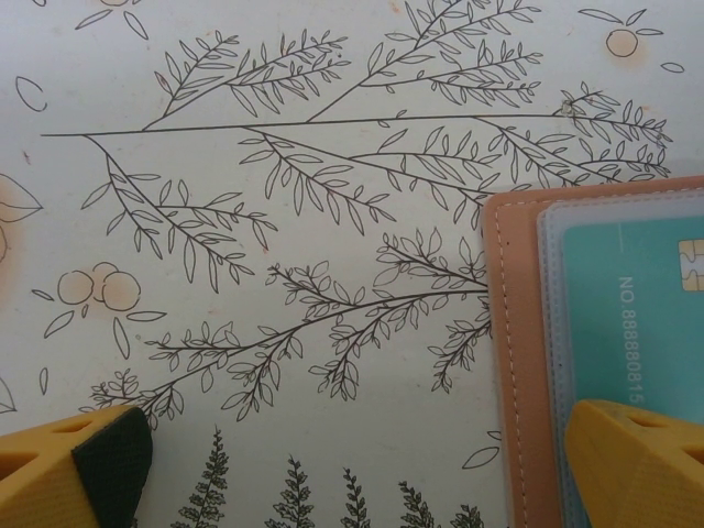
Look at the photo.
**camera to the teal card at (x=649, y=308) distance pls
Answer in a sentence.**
Relative to the camera, the teal card at (x=649, y=308) sits at a depth of 9.4 centimetres.

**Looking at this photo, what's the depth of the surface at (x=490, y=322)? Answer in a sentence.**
From where the picture was taken, the surface at (x=490, y=322) is about 10.3 centimetres away.

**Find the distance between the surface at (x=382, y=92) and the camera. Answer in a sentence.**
The surface at (x=382, y=92) appears at a camera distance of 10.9 centimetres.

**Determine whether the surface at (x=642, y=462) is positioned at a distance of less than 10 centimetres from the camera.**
Yes

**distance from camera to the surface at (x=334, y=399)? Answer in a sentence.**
Along the camera's viewing axis, the surface at (x=334, y=399) is 9.9 centimetres out.

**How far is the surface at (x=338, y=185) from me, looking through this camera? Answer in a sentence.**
The depth of the surface at (x=338, y=185) is 10.6 centimetres.

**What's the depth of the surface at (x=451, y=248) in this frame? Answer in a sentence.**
The surface at (x=451, y=248) is at a depth of 10.5 centimetres.

